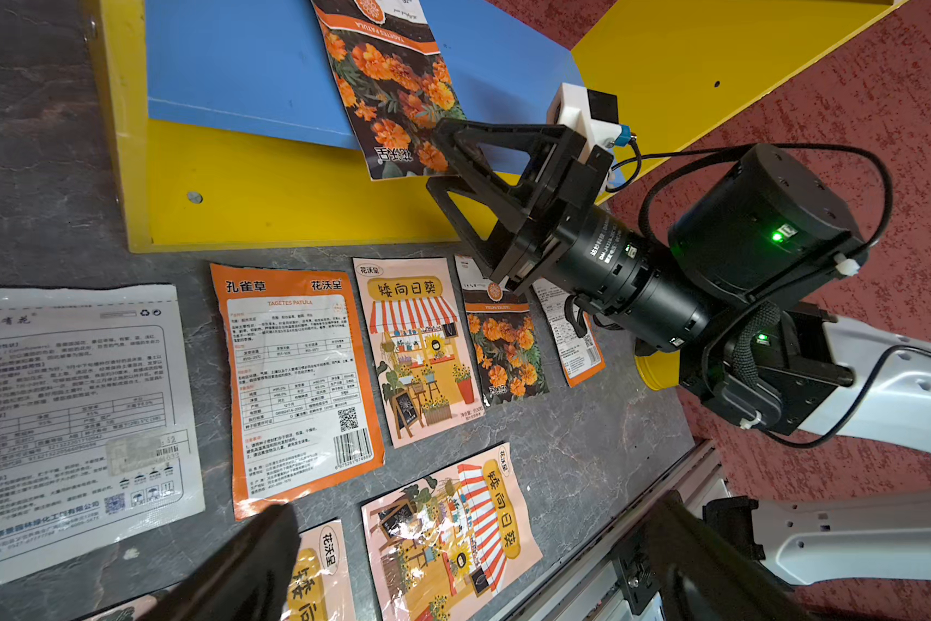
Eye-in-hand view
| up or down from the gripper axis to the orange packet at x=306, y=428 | down |
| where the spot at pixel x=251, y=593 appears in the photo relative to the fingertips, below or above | below |
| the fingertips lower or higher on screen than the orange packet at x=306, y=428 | lower |
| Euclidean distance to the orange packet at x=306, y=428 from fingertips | 23.2 cm |
